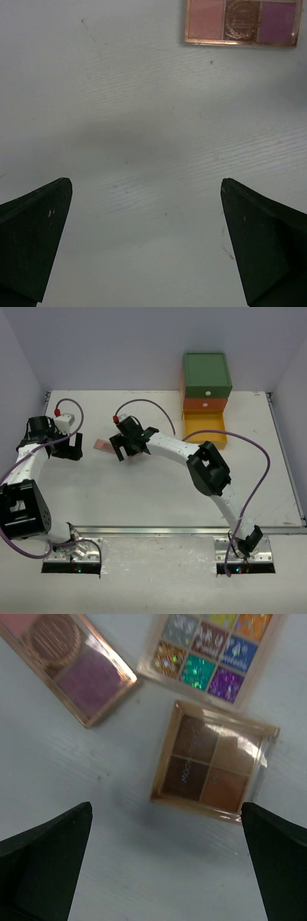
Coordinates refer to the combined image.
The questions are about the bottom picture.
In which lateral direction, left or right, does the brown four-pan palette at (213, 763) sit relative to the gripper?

right

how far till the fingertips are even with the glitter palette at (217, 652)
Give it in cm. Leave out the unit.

7.1

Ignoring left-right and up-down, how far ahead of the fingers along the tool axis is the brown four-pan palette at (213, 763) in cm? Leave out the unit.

3.0

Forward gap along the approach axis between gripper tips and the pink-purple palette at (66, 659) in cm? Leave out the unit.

7.1

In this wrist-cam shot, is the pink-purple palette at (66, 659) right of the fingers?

no

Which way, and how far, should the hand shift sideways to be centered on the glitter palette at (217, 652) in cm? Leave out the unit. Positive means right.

3.2

